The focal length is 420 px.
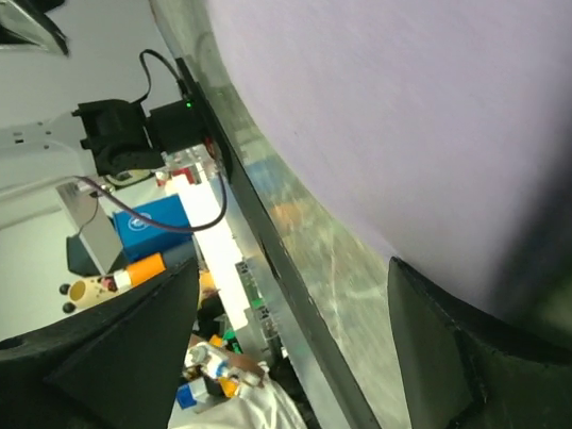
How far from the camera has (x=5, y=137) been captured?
465 millimetres

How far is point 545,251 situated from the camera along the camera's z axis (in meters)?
0.080

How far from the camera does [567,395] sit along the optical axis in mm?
46

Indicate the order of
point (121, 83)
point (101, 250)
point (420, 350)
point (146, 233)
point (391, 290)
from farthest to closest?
point (146, 233) > point (101, 250) > point (121, 83) > point (391, 290) > point (420, 350)

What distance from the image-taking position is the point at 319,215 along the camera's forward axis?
0.774 ft

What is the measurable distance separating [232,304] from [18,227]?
170.0 cm

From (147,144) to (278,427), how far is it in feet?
2.620

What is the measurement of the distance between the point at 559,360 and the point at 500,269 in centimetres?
3.7

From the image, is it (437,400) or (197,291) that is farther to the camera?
(197,291)

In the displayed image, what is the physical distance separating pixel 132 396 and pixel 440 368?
0.225ft

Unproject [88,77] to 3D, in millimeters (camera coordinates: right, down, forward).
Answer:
(-355, -247, 768)

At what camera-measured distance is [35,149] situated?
468mm

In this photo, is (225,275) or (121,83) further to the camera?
(225,275)

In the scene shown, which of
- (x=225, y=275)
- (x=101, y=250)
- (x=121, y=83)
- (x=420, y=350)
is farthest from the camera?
(x=225, y=275)

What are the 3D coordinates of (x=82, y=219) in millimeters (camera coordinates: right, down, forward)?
(-523, 14, 1097)

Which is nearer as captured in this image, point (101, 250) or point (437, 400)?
point (437, 400)

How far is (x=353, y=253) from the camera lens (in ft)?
0.672

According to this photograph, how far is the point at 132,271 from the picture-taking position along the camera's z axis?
2.686m

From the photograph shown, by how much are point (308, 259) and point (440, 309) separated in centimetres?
21.6

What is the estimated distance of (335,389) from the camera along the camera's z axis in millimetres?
399

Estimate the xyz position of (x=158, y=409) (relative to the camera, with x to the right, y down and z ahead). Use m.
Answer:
(-0.034, 0.051, 0.111)

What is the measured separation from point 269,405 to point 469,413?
42.71 inches

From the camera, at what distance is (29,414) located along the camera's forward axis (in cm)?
6.2
